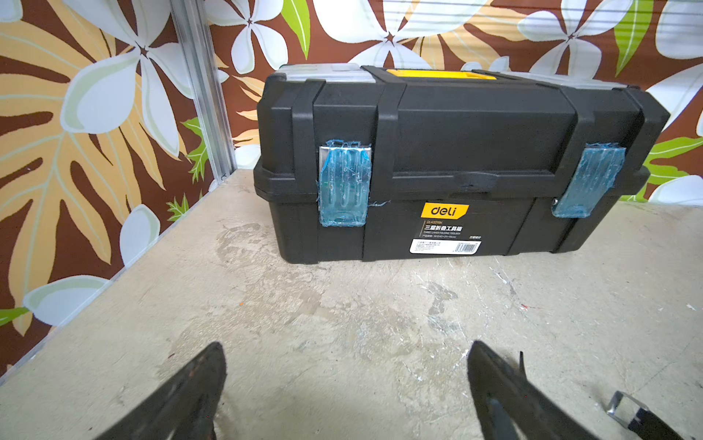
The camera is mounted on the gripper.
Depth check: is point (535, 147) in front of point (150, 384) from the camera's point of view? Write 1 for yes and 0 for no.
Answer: 0
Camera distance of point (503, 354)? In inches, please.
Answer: 8.6 inches
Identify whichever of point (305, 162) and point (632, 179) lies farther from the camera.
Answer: Point (632, 179)
